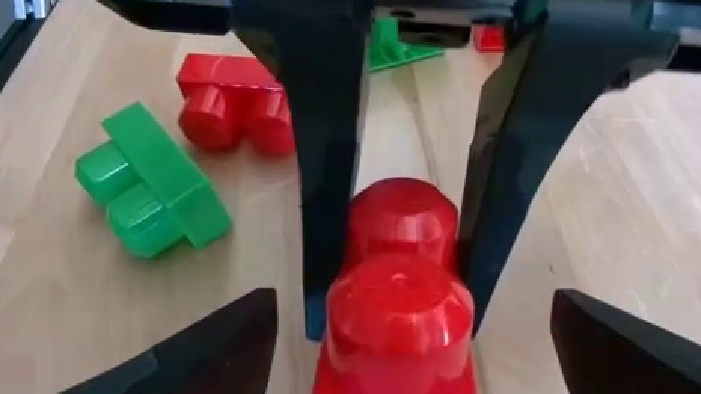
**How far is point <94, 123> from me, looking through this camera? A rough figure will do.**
Its depth is about 27 cm.

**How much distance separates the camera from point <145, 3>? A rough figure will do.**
About 11 cm from the camera.

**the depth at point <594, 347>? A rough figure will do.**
Close to 9 cm.

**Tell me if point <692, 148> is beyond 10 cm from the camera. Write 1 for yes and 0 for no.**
1

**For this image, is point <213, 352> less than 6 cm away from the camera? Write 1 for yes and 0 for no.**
0

